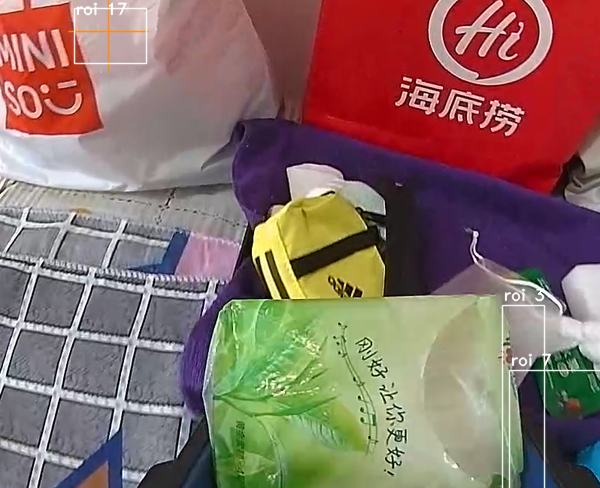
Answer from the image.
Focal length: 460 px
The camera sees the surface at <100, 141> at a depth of eleven inches.
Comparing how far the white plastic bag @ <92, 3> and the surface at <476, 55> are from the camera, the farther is the surface at <476, 55>.
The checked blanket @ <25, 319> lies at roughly eleven inches from the camera.
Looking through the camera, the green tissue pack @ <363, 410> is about four inches away.
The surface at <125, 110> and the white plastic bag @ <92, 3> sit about three inches from each other.
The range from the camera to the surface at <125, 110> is ten inches.
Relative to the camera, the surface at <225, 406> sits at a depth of four inches.
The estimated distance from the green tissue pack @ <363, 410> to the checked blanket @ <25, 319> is ten inches.
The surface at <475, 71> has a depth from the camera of twelve inches.
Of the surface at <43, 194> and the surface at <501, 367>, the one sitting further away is the surface at <43, 194>.
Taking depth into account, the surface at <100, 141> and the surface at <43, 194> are four inches apart.
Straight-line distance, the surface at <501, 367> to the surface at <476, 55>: ten inches.
